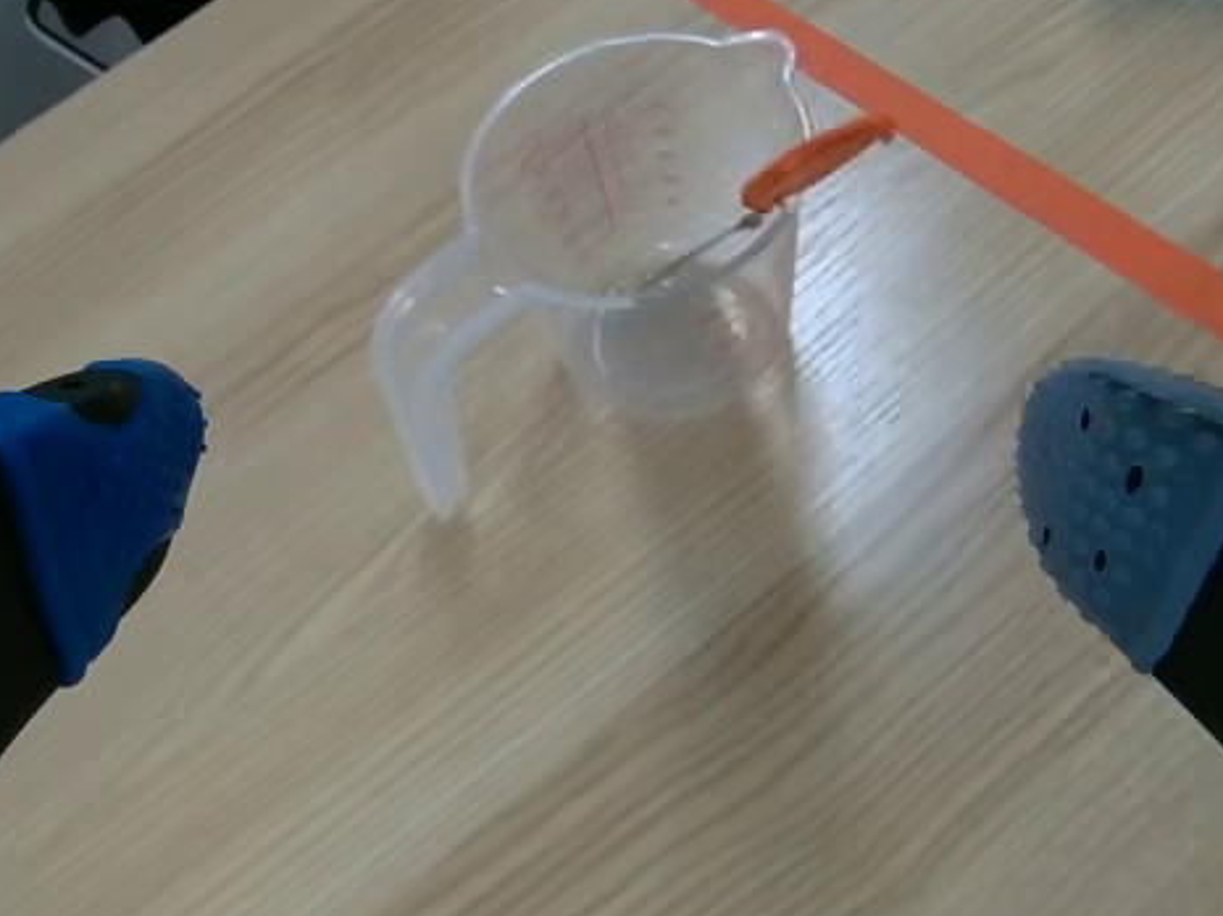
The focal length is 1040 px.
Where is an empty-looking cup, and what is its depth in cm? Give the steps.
Location: (640, 222)
Endpoints: (529, 74), (663, 411)
Span in the image = sqrt((663 - 529)^2 + (411 - 74)^2) = 363 px
Real span ≈ 11.1 cm
Distance from the camera = focal length * real span / span in the image = 1040 * 11.1 / 363 = 31.8 cm
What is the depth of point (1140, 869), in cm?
23.7
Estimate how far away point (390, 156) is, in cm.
41.9
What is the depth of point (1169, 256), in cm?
31.4
